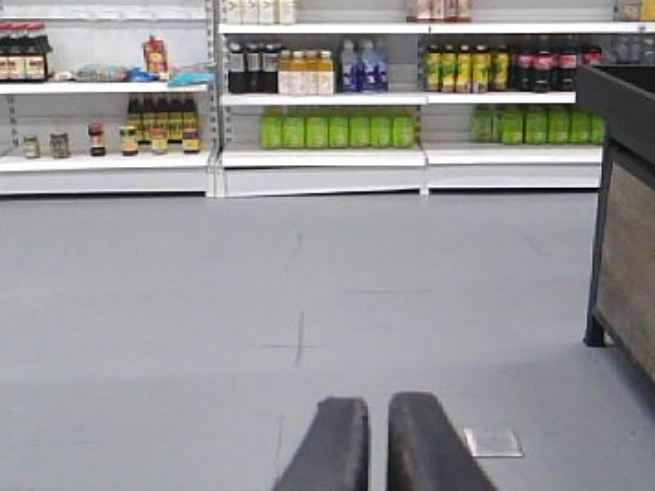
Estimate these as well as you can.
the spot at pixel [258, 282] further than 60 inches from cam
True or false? True.
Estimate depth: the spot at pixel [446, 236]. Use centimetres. Close to 340.7 centimetres.
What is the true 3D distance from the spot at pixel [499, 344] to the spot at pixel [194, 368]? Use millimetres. Around 821 millimetres, point to point.
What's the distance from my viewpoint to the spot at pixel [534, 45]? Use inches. Around 158.8 inches.
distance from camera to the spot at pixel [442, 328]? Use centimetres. I'd say 259.3 centimetres.
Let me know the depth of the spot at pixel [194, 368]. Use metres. It's about 2.376 metres away.
